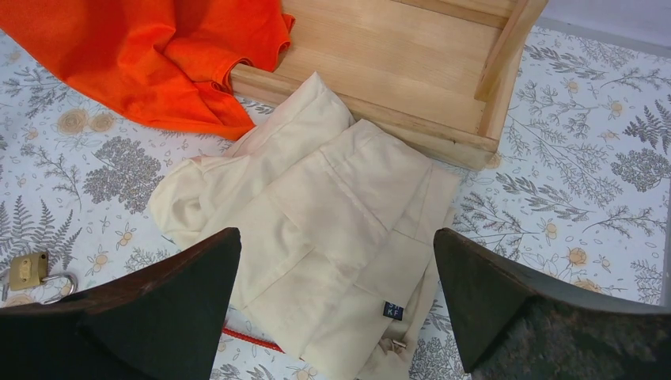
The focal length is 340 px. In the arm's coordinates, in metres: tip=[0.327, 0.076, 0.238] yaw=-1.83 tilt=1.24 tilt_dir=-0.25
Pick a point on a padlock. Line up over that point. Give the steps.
Padlock: at (27, 270)
Where the gripper would land: (346, 283)
Error right in the picture ≈ -0.351 m
Error up in the picture ≈ 0.019 m
Picture right, in the arm's axes = (cos(yaw), sin(yaw)) = (cos(-1.83), sin(-1.83)) = (-0.256, -0.967)
Picture up, in the arm's axes = (-sin(yaw), cos(yaw)) = (0.967, -0.256)
Move = error right × picture right + error up × picture up = -0.351 × (-0.256, -0.967) + 0.019 × (0.967, -0.256) = (0.108, 0.335) m
Goal = tip + move = (0.327, 0.076) + (0.108, 0.335) = (0.435, 0.411) m
Distance to move = √(0.108² + 0.335²) = 0.352 m
Lined up before moving (within 0.02 m)? 0.352 ≥ 0.02, so no
